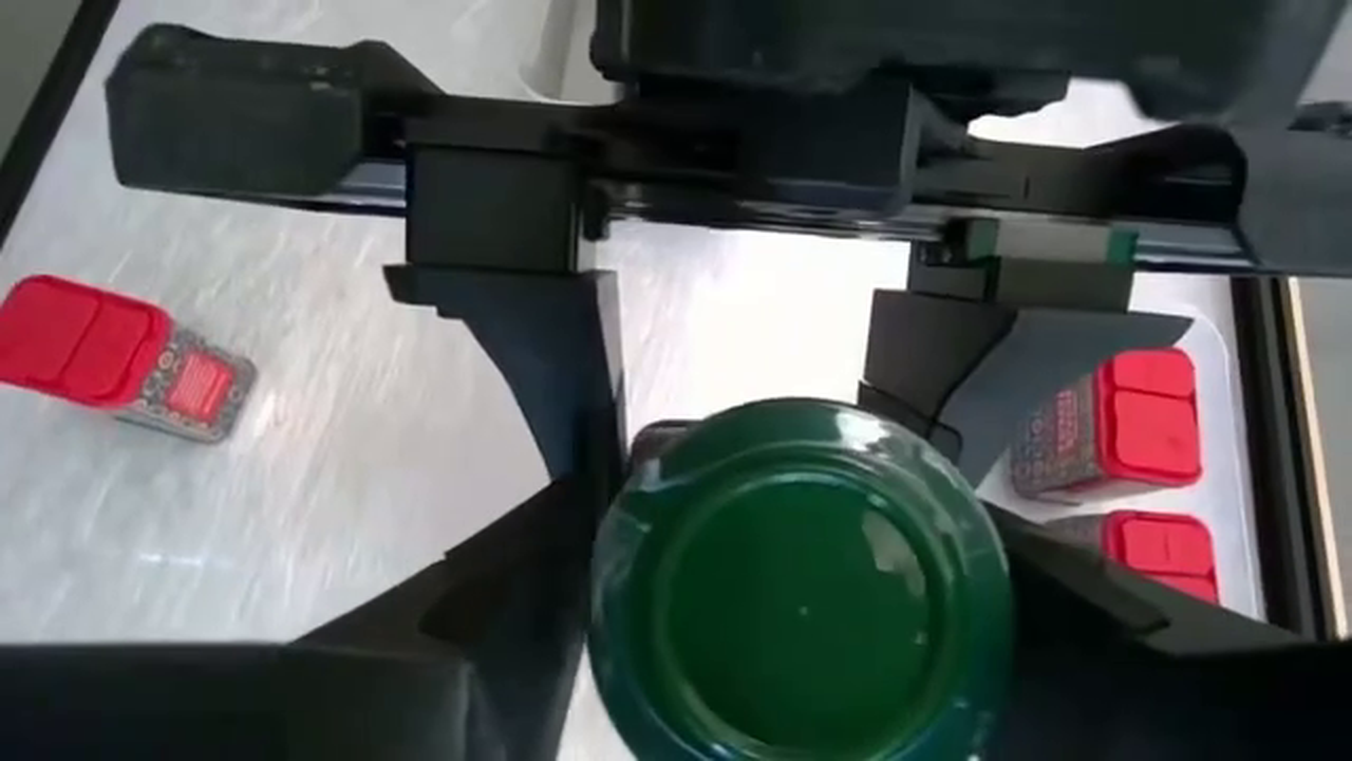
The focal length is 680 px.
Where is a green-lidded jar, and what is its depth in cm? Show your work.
Location: (805, 616)
Opposite edges: (594, 580), (1006, 580)
Apparent span = 1006 - 594 = 412 px
True span ≈ 4.4 cm
Distance from the camera = focal length × true span / apparent span = 680 × 4.4 / 412 = 7.3 cm
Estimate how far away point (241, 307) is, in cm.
38.5
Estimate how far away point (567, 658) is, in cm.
8.7
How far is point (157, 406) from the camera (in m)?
0.297
